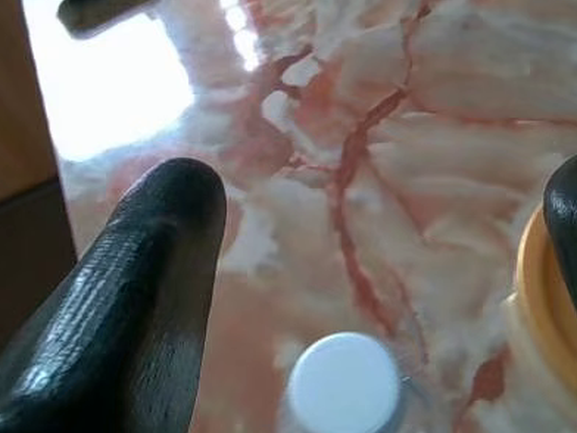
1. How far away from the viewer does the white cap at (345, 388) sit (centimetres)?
15.5 centimetres
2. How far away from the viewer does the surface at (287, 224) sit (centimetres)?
35.1 centimetres
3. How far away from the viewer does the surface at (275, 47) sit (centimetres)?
43.4 centimetres
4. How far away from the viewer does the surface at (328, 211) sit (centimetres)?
35.1 centimetres
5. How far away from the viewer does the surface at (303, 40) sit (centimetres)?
43.2 centimetres
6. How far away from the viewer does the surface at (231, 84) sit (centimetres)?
42.2 centimetres
